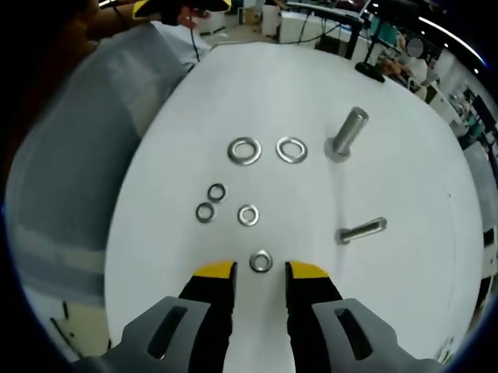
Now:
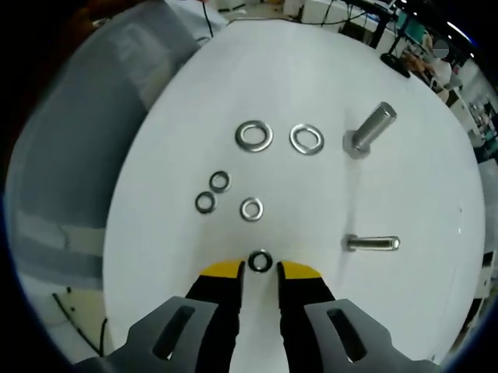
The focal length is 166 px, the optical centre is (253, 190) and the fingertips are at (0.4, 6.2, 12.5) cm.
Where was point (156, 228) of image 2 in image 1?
[158, 239]
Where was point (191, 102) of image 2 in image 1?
[184, 125]
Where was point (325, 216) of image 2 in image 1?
[316, 215]
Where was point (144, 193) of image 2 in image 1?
[145, 209]
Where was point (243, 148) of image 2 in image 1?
[235, 162]
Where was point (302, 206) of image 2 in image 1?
[293, 208]
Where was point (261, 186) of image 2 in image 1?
[255, 194]
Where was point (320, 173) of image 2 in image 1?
[308, 178]
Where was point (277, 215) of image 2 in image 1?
[271, 219]
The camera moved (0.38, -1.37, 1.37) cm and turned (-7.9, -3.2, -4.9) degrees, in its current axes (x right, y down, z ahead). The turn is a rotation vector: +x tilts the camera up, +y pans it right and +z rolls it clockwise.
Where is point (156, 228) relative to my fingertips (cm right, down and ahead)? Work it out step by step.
Same point in image 1: (158, 239)
Lens distortion: too large to triangulate
Depth ≈ 13.1 cm
Right of the camera ≈ -9.0 cm
Down from the camera ≈ 3.5 cm
From the fingertips = (right, down, depth) - fingertips = (-9.0, 3.5, 13.1) - (0.4, 6.2, 12.5) = (-9.4, -2.7, 0.6) cm
Between the fingers? no
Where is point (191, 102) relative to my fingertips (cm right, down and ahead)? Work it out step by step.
Same point in image 1: (184, 125)
Lens distortion: too large to triangulate
Depth ≈ 17.0 cm
Right of the camera ≈ -7.5 cm
Down from the camera ≈ -10.6 cm
From the fingertips = (right, down, depth) - fingertips = (-7.5, -10.6, 17.0) - (0.4, 6.2, 12.5) = (-7.9, -16.8, 4.5) cm
Between the fingers? no
